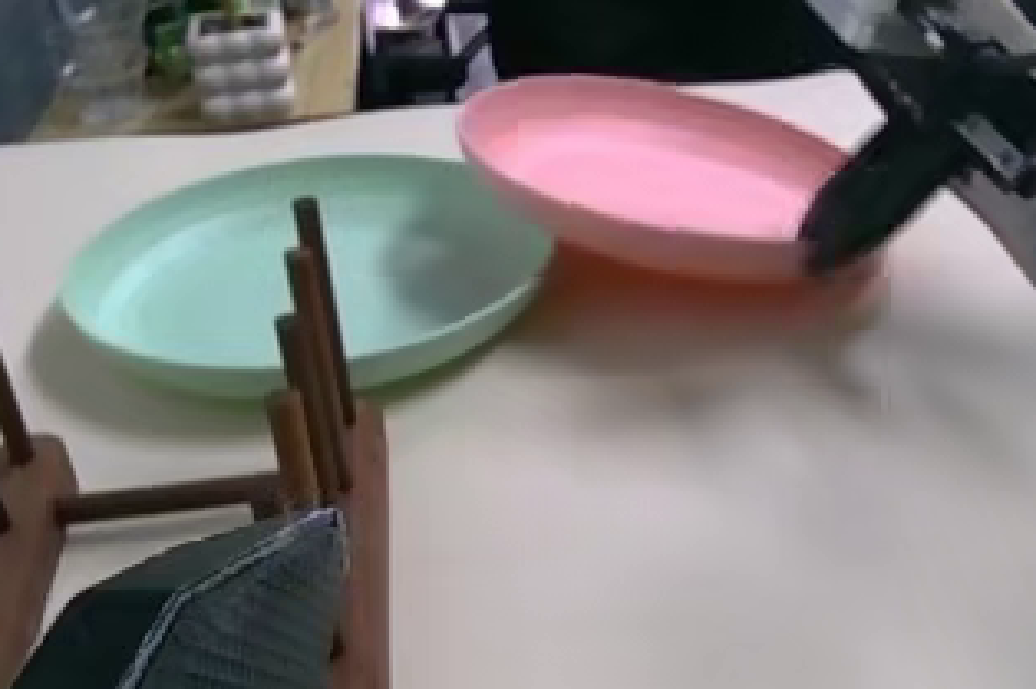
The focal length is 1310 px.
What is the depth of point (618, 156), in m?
0.607
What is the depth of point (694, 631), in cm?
36.5
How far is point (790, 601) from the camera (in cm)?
37.5
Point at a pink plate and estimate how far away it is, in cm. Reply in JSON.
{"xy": [664, 179], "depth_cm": 59.9}
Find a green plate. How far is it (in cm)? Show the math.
Position in the image: (173, 288)
Edge pixels: (63, 292), (550, 258)
Span in the image = √((550 - 63)² + (292 - 258)²) = 488 px
Real span ≈ 18.9 cm
Depth = focal length · real span / span in the image = 1310 · 18.9 / 488 = 50.7 cm
